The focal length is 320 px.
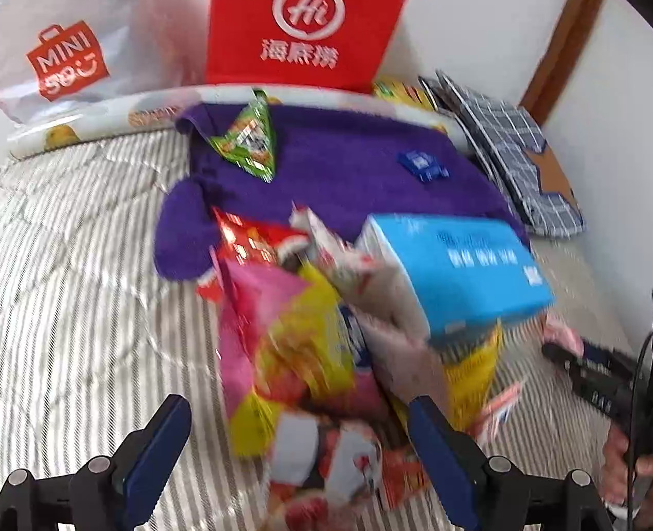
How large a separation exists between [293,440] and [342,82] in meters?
0.429

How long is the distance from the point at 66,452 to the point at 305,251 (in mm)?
183

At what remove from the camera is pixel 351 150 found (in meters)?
0.358

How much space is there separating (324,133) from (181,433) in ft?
1.160

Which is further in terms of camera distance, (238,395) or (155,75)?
(155,75)

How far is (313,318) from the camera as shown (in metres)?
0.141

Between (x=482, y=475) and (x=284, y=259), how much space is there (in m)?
0.140

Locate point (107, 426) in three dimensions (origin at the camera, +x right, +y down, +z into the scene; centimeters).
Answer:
(-12.1, 8.5, 12.7)

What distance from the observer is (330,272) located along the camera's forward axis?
17.3 centimetres

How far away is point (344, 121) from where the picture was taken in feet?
1.203

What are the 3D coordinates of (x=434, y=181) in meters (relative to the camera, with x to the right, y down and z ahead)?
(0.131, -0.105, 0.363)

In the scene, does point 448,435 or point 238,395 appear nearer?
point 448,435

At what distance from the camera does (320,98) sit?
351mm

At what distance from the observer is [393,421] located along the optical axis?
0.569 feet

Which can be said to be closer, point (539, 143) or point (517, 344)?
point (517, 344)

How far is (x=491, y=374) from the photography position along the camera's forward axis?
156 millimetres

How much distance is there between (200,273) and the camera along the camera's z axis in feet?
0.652

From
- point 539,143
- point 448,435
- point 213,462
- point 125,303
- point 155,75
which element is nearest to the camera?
point 448,435

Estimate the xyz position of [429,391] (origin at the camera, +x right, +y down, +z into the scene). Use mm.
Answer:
(50, 57, 136)

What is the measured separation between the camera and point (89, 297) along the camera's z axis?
0.173m

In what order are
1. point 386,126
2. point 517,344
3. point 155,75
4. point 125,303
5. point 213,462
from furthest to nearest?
point 386,126, point 155,75, point 517,344, point 125,303, point 213,462

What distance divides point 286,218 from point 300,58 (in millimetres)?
249

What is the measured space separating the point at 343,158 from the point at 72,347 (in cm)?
31.3
